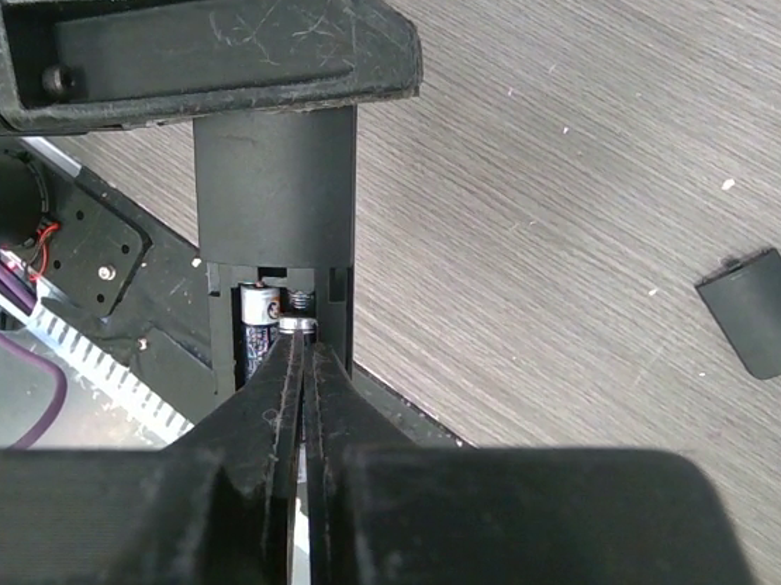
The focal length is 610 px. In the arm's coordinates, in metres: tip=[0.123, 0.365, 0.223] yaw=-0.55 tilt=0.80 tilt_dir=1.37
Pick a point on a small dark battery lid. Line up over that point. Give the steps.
Small dark battery lid: pixel (756, 300)
Where the gripper would land: (433, 267)
Error right in the picture ≈ 0.158 m
Error up in the picture ≈ -0.009 m
Picture right, in the arm's axes = (cos(yaw), sin(yaw)) = (cos(-0.55), sin(-0.55)) = (0.853, -0.523)
Picture up, in the arm's axes = (-sin(yaw), cos(yaw)) = (0.523, 0.853)
Move = error right · picture right + error up · picture up = 0.158 · (0.853, -0.523) + (-0.009) · (0.523, 0.853) = (0.130, -0.090) m
Goal = tip + move = (0.123, 0.365) + (0.130, -0.090) = (0.253, 0.275) m
Distance to move = √(0.130² + (-0.090)²) = 0.158 m
Lined up before the move (within 0.02 m)? 0.158 ≥ 0.02, so no
